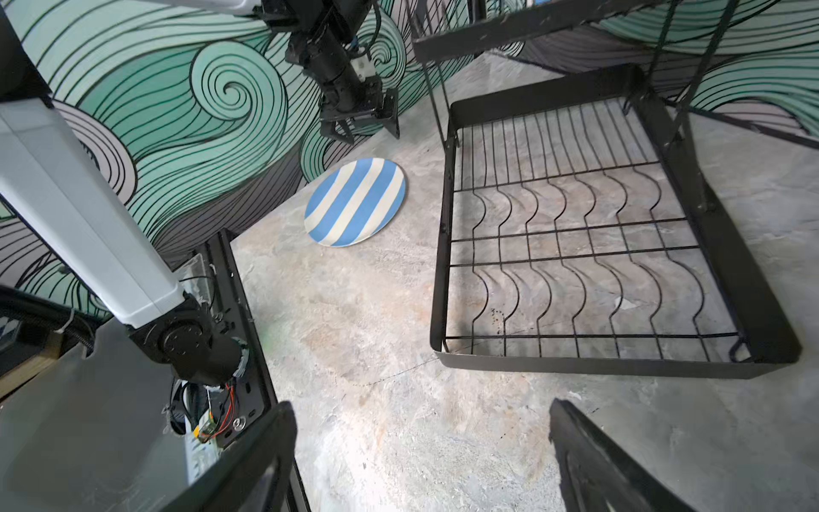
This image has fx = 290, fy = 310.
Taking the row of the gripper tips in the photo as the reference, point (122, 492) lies below it.
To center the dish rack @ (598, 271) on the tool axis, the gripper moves 8in to the right and 3in down.
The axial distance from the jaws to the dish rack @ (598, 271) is 9in.
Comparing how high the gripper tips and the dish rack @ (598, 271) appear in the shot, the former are lower.
